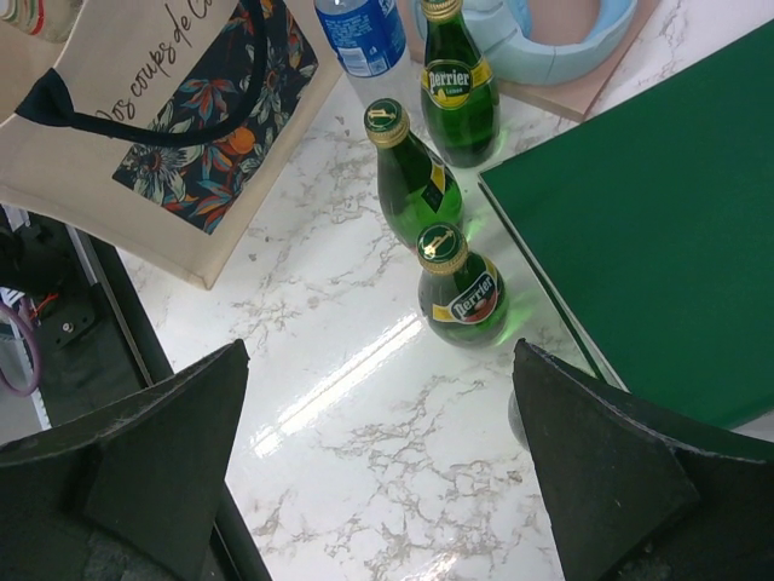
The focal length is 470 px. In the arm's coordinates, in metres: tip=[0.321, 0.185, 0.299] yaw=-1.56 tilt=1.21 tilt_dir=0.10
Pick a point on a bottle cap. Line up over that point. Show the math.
Bottle cap: pixel (442, 245)
Where the gripper would land: (462, 419)
Error right in the image ~ 0.011 m, ignoring height (the point only appears left of the landing spot because of the viewpoint)
Error up in the image ~ 0.080 m
Image right, in the arm's axes = (cos(yaw), sin(yaw)) = (cos(-1.56), sin(-1.56)) = (0.011, -1.000)
Image up, in the arm's axes = (-sin(yaw), cos(yaw)) = (1.000, 0.011)
Move = error right * image right + error up * image up = 0.011 * (0.011, -1.000) + 0.080 * (1.000, 0.011) = (0.080, -0.010) m
New position = tip + move = (0.321, 0.185) + (0.080, -0.010) = (0.401, 0.175) m
Length of the move = sqrt(0.080**2 + (-0.010)**2) = 0.081 m
Lined up before the move (within 0.02 m)? 0.081 >= 0.02, so no
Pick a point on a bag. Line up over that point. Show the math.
Bag: pixel (206, 90)
Where the gripper would land: (462, 419)
Error right in the image ~ -0.192 m
Error up in the image ~ 0.274 m
Image right, in the arm's axes = (cos(yaw), sin(yaw)) = (cos(-1.56), sin(-1.56)) = (0.011, -1.000)
Image up, in the arm's axes = (-sin(yaw), cos(yaw)) = (1.000, 0.011)
Move = error right * image right + error up * image up = -0.192 * (0.011, -1.000) + 0.274 * (1.000, 0.011) = (0.272, 0.195) m
New position = tip + move = (0.321, 0.185) + (0.272, 0.195) = (0.593, 0.380) m
Length of the move = sqrt(0.272**2 + 0.195**2) = 0.335 m
Lined up before the move (within 0.02 m)? 0.335 >= 0.02, so no
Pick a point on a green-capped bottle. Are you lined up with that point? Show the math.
Green-capped bottle: pixel (420, 196)
Where the gripper would land: (462, 419)
Error right in the image ~ -0.010 m
Error up in the image ~ 0.152 m
Image right, in the arm's axes = (cos(yaw), sin(yaw)) = (cos(-1.56), sin(-1.56)) = (0.011, -1.000)
Image up, in the arm's axes = (-sin(yaw), cos(yaw)) = (1.000, 0.011)
Move = error right * image right + error up * image up = -0.010 * (0.011, -1.000) + 0.152 * (1.000, 0.011) = (0.152, 0.012) m
New position = tip + move = (0.321, 0.185) + (0.152, 0.012) = (0.473, 0.197) m
Length of the move = sqrt(0.152**2 + 0.012**2) = 0.152 m
Lined up (within 0.02 m)? 0.152 >= 0.02, so no
